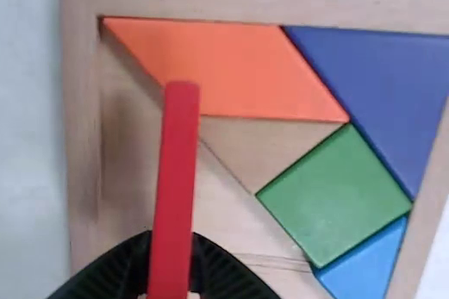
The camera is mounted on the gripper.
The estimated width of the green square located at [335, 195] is 3 centimetres.
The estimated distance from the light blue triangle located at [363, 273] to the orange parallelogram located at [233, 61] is 8 centimetres.
